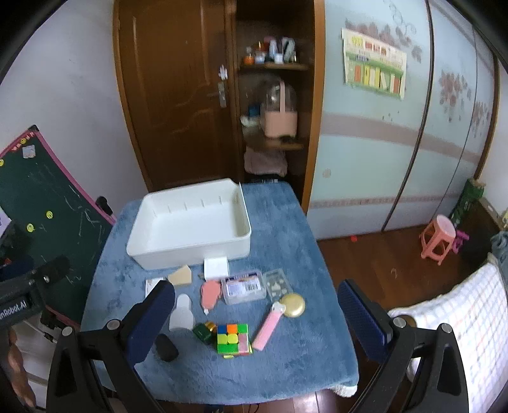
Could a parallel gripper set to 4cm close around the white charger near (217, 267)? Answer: No
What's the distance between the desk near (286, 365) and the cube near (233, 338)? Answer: 11.5cm
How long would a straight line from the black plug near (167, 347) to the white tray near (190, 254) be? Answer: 21.2cm
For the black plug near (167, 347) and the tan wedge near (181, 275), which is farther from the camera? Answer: The tan wedge
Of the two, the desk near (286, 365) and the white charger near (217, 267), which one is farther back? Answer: The white charger
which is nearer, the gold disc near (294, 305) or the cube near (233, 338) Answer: The cube
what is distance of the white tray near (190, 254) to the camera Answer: 42.2cm
